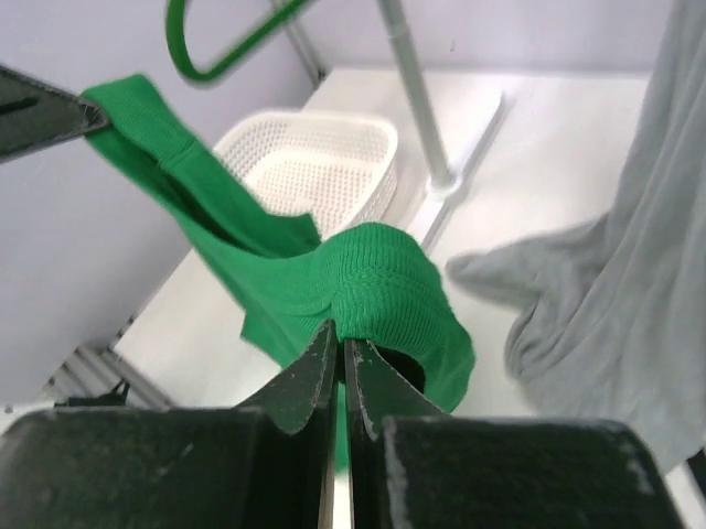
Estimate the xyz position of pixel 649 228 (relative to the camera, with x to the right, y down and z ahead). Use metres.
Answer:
(0.223, -0.030, 0.322)

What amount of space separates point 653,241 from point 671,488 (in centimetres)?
19.2

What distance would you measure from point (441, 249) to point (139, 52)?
57.1cm

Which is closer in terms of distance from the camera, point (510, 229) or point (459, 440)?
point (459, 440)

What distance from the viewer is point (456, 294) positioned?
1.726ft

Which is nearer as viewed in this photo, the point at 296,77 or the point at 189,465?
the point at 189,465

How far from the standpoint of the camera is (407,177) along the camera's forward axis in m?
0.663

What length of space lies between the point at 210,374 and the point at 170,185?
40.8 cm

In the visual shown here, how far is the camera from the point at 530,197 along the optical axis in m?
0.560

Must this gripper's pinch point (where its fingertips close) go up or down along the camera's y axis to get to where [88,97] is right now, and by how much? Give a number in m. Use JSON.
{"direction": "up", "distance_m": 0.119}

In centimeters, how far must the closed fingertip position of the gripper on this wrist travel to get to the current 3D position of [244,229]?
13.8

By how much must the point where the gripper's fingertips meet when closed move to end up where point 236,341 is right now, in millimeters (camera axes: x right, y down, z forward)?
(-162, 84, 468)

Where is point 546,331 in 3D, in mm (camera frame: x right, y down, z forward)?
(186, 61, 414)

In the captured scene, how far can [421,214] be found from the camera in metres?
0.587

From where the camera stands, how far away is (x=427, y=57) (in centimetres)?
78.0

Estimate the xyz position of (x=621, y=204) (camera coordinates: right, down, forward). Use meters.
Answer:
(0.262, -0.062, 0.417)

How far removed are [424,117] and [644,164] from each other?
22.7 cm

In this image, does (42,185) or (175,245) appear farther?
(175,245)

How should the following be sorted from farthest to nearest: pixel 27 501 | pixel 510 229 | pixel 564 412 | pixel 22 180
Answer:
pixel 22 180, pixel 510 229, pixel 564 412, pixel 27 501

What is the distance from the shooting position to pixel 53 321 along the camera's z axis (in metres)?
0.702

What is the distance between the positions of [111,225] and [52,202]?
0.314 ft

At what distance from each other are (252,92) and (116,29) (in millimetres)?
265

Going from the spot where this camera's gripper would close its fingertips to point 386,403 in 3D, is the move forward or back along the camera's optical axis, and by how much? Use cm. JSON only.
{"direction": "back", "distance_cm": 7.0}

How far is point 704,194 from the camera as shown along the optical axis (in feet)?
0.787

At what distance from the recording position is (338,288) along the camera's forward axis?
138 mm

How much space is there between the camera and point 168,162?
0.832ft

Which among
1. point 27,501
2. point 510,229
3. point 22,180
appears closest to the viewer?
point 27,501
